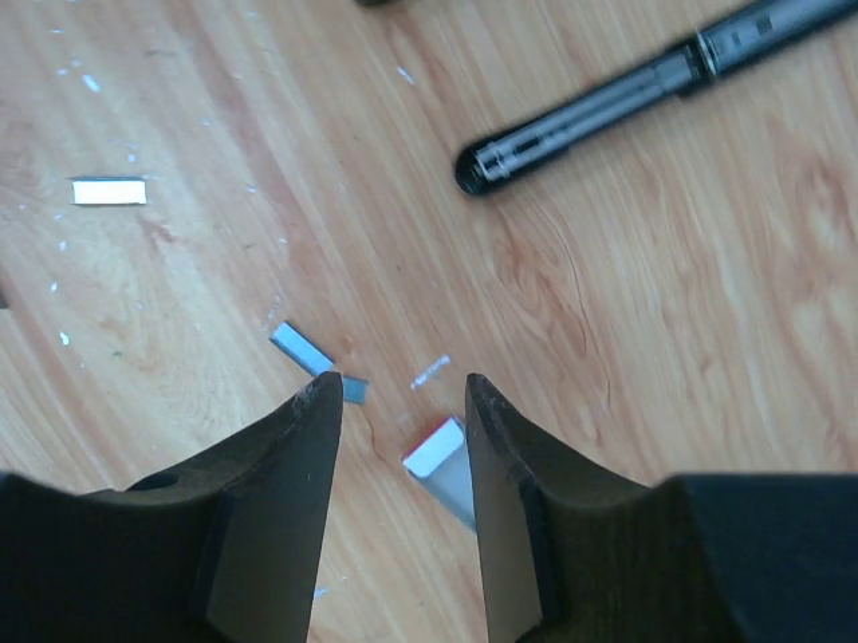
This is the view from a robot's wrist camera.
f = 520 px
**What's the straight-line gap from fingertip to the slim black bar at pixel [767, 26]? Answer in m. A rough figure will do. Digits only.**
0.27

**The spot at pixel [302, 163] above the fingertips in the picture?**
yes

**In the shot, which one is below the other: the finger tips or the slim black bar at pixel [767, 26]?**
the finger tips

